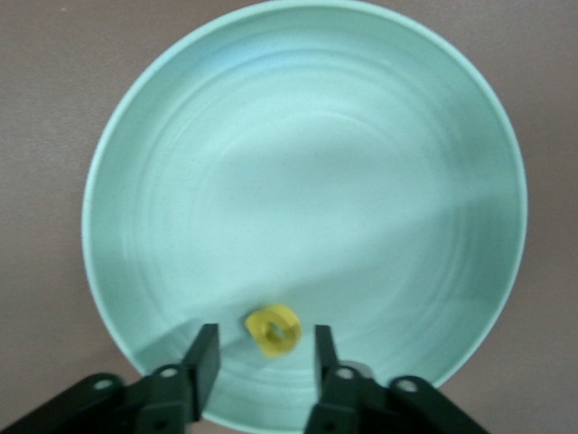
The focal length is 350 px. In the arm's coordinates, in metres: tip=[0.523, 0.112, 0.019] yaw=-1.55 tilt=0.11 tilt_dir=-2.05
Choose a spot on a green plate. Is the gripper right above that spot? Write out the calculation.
Green plate: at (312, 157)
Going straight down, the gripper lands at: (267, 331)
Error right in the picture ~ 0.024 m
Error up in the picture ~ 0.087 m
Picture right, in the arm's axes = (cos(yaw), sin(yaw)) = (cos(-1.55), sin(-1.55)) = (0.021, -1.000)
Picture up, in the arm's axes = (-sin(yaw), cos(yaw)) = (1.000, 0.021)
Move = error right * picture right + error up * picture up = 0.024 * (0.021, -1.000) + 0.087 * (1.000, 0.021) = (0.088, -0.022) m
New position = tip + move = (0.523, 0.112) + (0.088, -0.022) = (0.611, 0.090) m
Length of the move = sqrt(0.088**2 + (-0.022)**2) = 0.091 m
Lined up (within 0.02 m)? 0.091 >= 0.02, so no
